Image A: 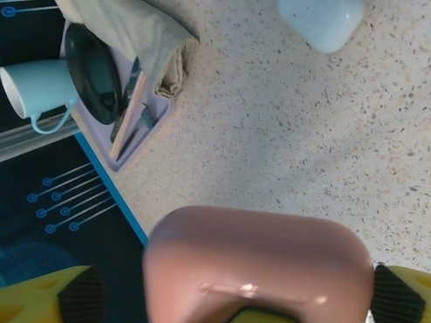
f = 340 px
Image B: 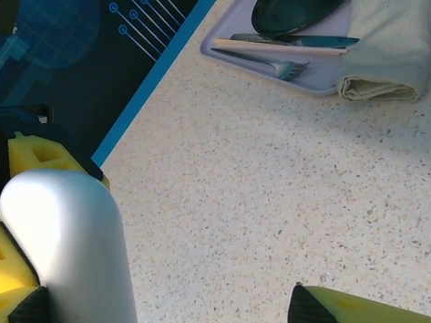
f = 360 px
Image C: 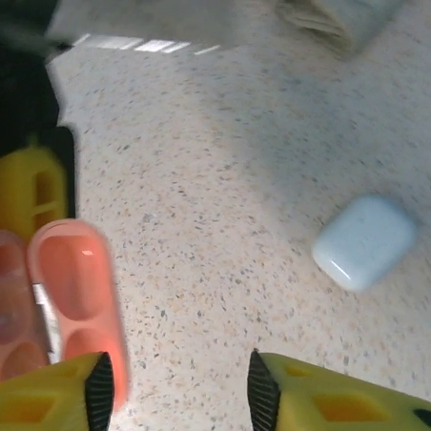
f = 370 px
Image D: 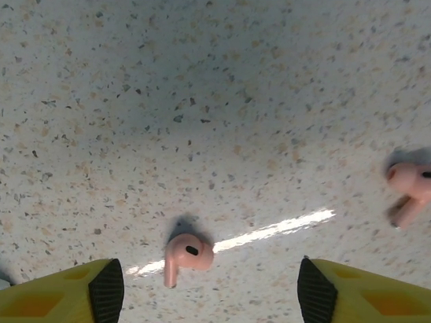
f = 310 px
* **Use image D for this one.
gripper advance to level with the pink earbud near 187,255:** 0.04 meters
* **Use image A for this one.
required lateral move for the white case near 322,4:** right
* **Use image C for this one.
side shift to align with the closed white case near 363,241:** right by 0.11 meters
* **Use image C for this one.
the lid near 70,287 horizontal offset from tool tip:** left by 0.03 meters
